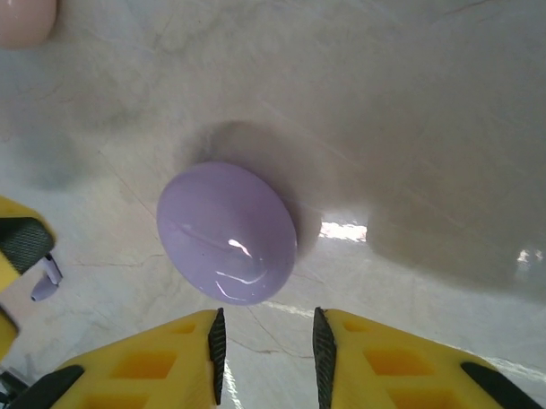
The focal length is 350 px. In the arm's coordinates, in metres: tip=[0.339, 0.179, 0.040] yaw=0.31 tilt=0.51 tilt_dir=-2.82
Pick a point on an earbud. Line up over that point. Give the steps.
Earbud: at (47, 279)
Where the gripper would land: (312, 265)
Offset right in the picture ≈ -0.193 m
Offset up in the picture ≈ -0.085 m
Picture right, in the arm's axes = (cos(yaw), sin(yaw)) = (cos(0.31), sin(0.31)) = (0.952, 0.305)
Picture up, in the arm's axes = (-sin(yaw), cos(yaw)) = (-0.305, 0.952)
Move = offset right × picture right + offset up × picture up = -0.193 × (0.952, 0.305) + (-0.085) × (-0.305, 0.952) = (-0.158, -0.140) m
Target = tip + move = (0.339, 0.179) + (-0.158, -0.140) = (0.181, 0.039) m
Length of the move = √((-0.158)² + (-0.140)²) = 0.211 m
Lined up before the move (within 0.02 m)? 0.211 ≥ 0.02, so no
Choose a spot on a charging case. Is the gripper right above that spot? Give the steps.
Charging case: at (227, 232)
Where the gripper would land: (312, 265)
Offset right in the picture ≈ -0.019 m
Offset up in the picture ≈ 0.020 m
Picture right, in the arm's axes = (cos(yaw), sin(yaw)) = (cos(0.31), sin(0.31)) = (0.952, 0.305)
Picture up, in the arm's axes = (-sin(yaw), cos(yaw)) = (-0.305, 0.952)
Move = offset right × picture right + offset up × picture up = -0.019 × (0.952, 0.305) + 0.020 × (-0.305, 0.952) = (-0.024, 0.013) m
Target = tip + move = (0.339, 0.179) + (-0.024, 0.013) = (0.315, 0.192) m
Length of the move = √((-0.024)² + 0.013²) = 0.027 m
Lined up (within 0.02 m)? 0.027 ≥ 0.02, so no
